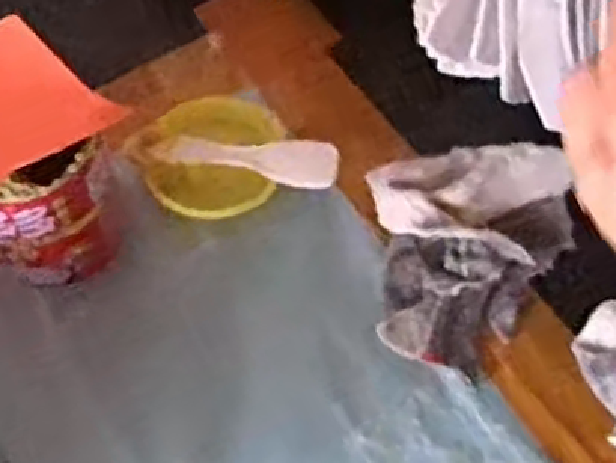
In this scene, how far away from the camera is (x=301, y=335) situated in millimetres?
431

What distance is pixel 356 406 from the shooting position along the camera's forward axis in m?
0.41

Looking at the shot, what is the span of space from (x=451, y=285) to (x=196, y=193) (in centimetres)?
12.2

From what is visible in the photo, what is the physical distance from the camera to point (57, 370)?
0.43 m

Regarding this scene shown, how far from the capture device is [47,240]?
418 mm

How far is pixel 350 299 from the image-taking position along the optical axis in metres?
0.44

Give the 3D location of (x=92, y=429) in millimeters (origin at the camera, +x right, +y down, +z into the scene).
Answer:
(-87, 80, 413)

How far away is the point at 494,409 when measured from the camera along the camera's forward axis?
412 millimetres

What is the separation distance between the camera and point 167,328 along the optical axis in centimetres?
43.7

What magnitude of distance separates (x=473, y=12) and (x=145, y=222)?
0.591 ft

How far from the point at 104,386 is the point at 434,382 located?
0.446 ft

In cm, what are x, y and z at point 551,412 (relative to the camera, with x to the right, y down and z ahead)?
(9.8, 7.3, 41.1)

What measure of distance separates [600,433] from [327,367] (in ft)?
0.37

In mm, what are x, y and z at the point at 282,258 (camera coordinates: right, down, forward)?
(-11, 12, 449)

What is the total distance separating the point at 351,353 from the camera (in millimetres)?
425

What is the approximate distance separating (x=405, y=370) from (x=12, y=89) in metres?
0.20

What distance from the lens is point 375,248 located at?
452mm

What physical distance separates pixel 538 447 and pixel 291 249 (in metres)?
0.13
